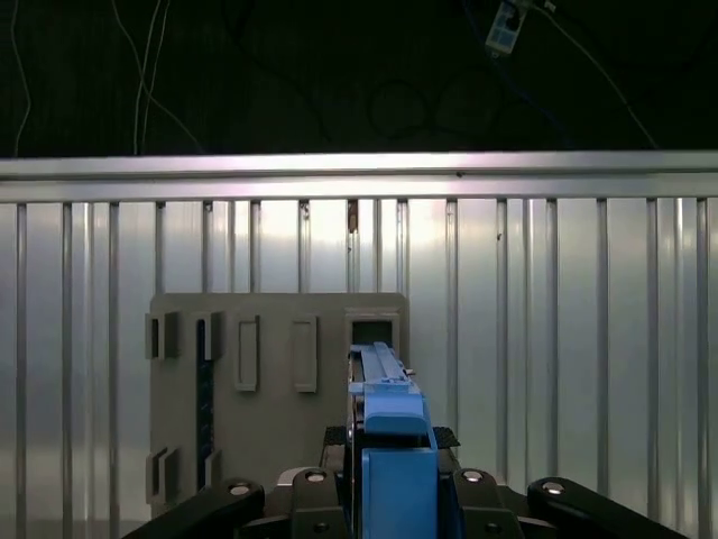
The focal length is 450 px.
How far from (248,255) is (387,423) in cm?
26.3

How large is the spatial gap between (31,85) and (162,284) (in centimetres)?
128.6

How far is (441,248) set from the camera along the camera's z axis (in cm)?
36.0

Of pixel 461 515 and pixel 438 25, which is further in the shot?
pixel 438 25

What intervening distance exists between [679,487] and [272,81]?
3.956 ft

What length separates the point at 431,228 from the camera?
1.183 feet

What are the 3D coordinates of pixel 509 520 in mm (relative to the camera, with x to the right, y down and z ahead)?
(32, 51, 92)

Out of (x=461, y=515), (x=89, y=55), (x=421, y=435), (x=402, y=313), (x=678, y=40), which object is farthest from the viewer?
(x=89, y=55)

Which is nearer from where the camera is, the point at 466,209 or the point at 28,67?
the point at 466,209

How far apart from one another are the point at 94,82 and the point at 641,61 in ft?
4.89

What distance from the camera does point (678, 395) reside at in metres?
0.35

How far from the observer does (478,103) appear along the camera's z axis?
117.5 cm

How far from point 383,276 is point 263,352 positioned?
0.11 m

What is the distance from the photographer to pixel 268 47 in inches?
47.60

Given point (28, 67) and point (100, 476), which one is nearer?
point (100, 476)

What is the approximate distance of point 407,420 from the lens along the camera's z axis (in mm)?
126

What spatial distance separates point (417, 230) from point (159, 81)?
1.17 meters

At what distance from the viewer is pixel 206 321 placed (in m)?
0.33

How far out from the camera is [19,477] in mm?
373

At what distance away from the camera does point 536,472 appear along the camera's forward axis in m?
0.35

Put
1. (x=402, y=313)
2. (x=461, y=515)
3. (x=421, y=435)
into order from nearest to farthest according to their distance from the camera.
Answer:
(x=461, y=515), (x=421, y=435), (x=402, y=313)

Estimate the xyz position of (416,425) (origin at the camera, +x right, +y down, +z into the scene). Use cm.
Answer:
(1.7, 4.3, 12.6)

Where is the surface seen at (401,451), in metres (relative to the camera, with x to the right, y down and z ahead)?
(0.012, 0.049, 0.123)
